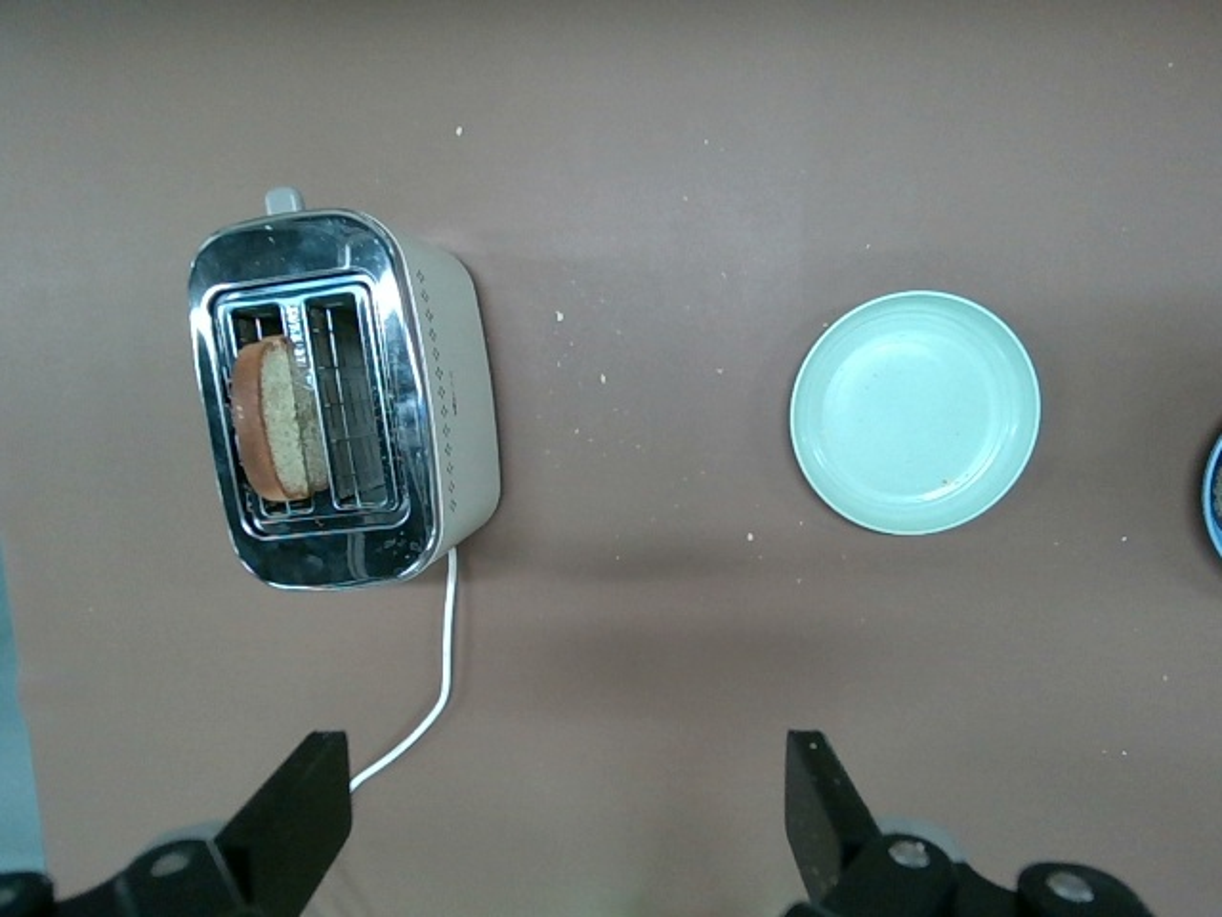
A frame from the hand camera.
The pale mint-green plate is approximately 7.9 inches in width.
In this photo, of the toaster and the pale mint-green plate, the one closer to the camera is the toaster.
